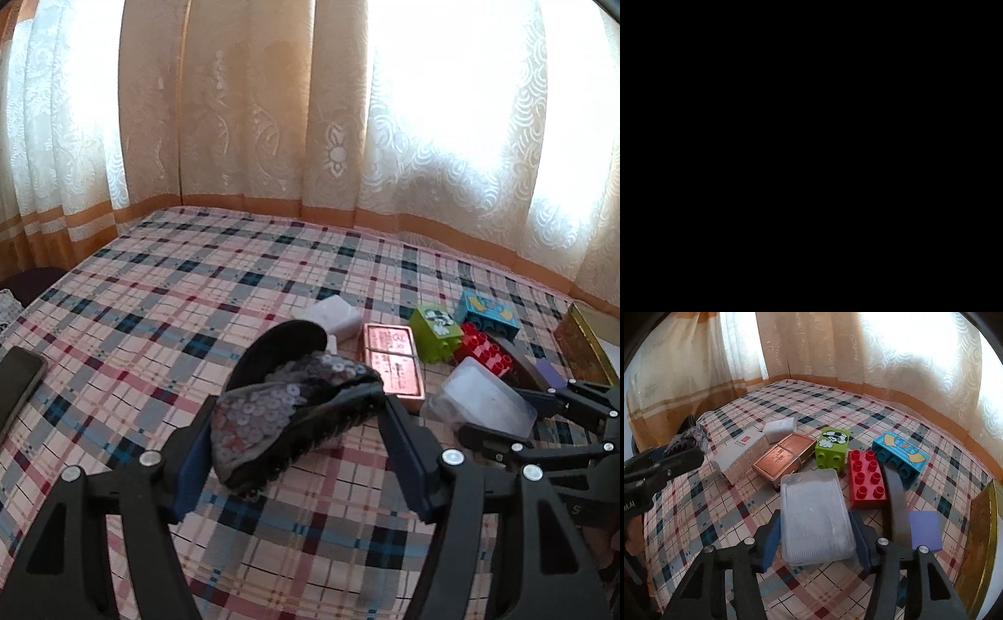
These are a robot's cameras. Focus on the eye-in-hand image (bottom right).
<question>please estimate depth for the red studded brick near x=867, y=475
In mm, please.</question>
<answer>About 136 mm.</answer>
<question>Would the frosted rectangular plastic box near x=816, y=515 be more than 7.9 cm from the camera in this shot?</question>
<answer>Yes.</answer>
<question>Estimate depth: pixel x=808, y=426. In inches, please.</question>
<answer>Estimated at 9.0 in.</answer>
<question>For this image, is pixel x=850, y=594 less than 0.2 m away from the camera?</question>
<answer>Yes.</answer>
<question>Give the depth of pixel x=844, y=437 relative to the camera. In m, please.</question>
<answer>Roughly 0.155 m from the viewpoint.</answer>
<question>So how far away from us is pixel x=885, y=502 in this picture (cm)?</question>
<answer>12.0 cm, roughly.</answer>
